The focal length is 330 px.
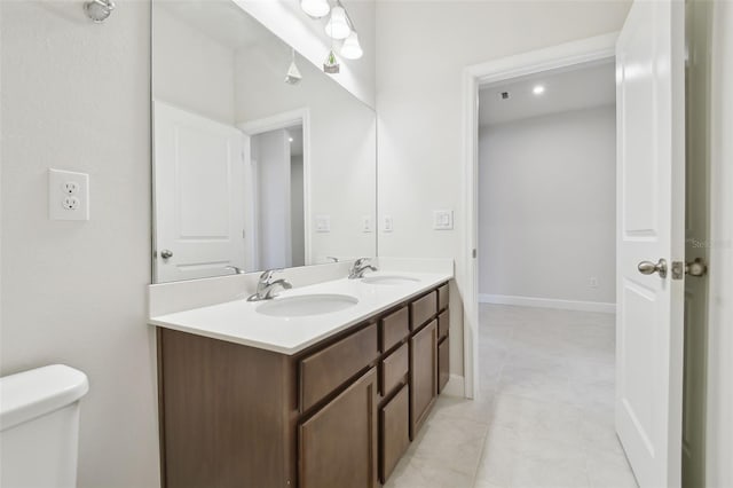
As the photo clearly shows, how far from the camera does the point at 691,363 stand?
114 centimetres

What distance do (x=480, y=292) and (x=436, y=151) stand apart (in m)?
3.32

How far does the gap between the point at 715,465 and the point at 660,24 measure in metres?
1.38

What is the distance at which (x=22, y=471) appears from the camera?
600 millimetres

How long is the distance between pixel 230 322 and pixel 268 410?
0.91 ft

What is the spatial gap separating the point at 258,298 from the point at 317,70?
4.04 feet

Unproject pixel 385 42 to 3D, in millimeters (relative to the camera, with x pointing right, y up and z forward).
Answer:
(129, 1371, 2236)

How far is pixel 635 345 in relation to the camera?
4.41 feet

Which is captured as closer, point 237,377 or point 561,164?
point 237,377

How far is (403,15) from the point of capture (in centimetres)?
218

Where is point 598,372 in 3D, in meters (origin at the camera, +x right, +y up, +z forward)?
(1.68, -0.93, 2.37)

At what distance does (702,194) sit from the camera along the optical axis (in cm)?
108

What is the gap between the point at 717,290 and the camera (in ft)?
3.21

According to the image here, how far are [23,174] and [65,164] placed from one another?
9 centimetres

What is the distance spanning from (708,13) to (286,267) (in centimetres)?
175

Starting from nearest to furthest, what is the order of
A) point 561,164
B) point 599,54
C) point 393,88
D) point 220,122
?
1. point 220,122
2. point 599,54
3. point 393,88
4. point 561,164

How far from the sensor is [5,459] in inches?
22.8

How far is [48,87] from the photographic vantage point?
0.78 metres

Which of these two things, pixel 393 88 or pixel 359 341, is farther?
pixel 393 88

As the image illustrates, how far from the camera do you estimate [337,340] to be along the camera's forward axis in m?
0.92

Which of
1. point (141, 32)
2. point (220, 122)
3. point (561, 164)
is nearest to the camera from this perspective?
point (141, 32)

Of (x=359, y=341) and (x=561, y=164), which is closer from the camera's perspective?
(x=359, y=341)

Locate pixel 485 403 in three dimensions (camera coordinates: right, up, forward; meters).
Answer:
(0.70, -0.95, 1.95)
